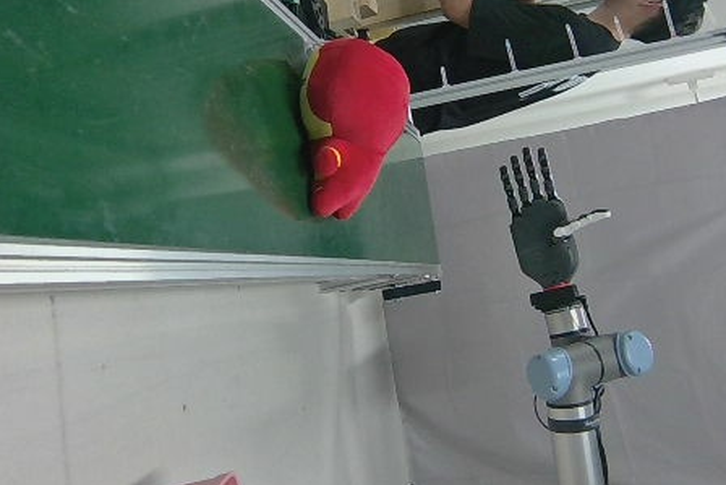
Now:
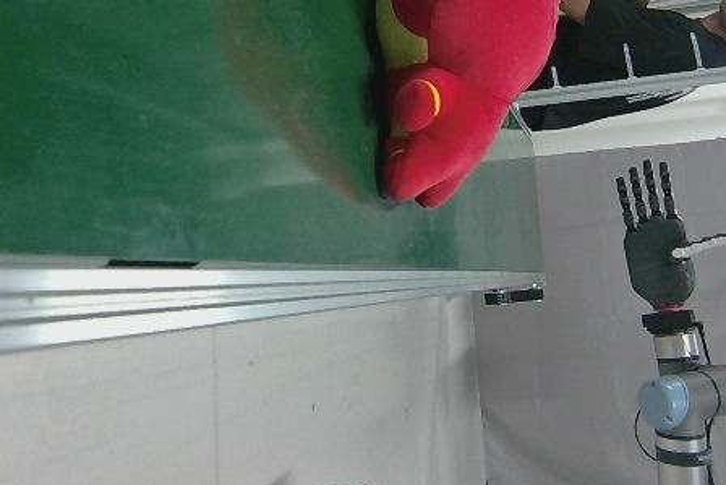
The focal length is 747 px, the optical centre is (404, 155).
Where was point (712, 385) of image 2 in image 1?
[595, 353]
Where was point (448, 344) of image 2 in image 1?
[352, 344]
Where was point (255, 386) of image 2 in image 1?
[110, 388]
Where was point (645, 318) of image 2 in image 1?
[533, 297]
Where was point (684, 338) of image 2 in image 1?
[572, 312]
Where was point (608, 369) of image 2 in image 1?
[515, 352]
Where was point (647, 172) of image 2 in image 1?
[526, 159]
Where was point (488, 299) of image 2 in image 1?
[386, 294]
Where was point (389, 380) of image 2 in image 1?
[280, 379]
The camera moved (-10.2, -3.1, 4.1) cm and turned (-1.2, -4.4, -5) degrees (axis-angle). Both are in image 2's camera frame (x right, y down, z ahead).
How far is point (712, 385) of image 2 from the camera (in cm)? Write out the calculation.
Same point in image 1: (595, 353)
Lens distortion: small
Without the rotation = (595, 353) rotated by (1.2, 4.4, 5) degrees = (638, 359)
Disparity in x = 638 − 712 = -74 px
Pixels from centre = 638 − 404 = 234 px
Depth = (focal length × move right − pixels from centre × move ahead) / disparity = (747 × (-10.2) − 234 × 4.1) / (-74) = (-7619.4 − 959.4) / (-74) = -8578.8 / (-74) = 115.9 cm
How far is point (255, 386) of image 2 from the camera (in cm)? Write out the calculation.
Same point in image 1: (110, 388)
Lens distortion: small
Without the rotation = (110, 388) rotated by (1.2, 4.4, 5) degrees = (158, 342)
Disparity in x = 158 − 255 = -97 px
Pixels from centre = 158 − 404 = -246 px
Depth = (focal length × move right − pixels from centre × move ahead) / disparity = (747 × (-10.2) − (-246) × 4.1) / (-97) = (-7619.4 − (-1008.6)) / (-97) = -6610.8 / (-97) = 68.2 cm
